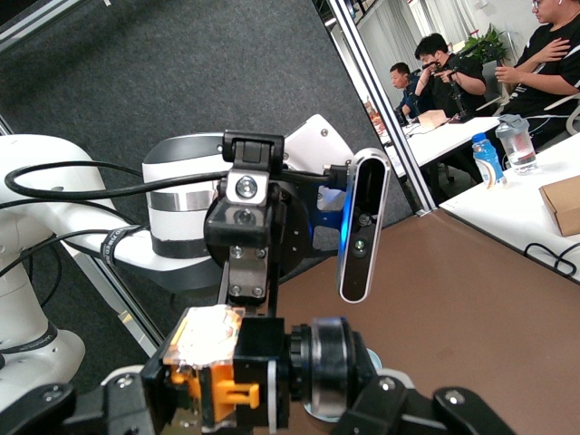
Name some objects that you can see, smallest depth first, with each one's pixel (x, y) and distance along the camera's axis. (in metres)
1. black cable: [292, 176], 0.198 m
2. black cable: [273, 295], 0.205 m
3. clear plastic bottle: [512, 131], 1.147 m
4. blue bottle: [486, 157], 1.164 m
5. brown cardboard box: [430, 120], 2.542 m

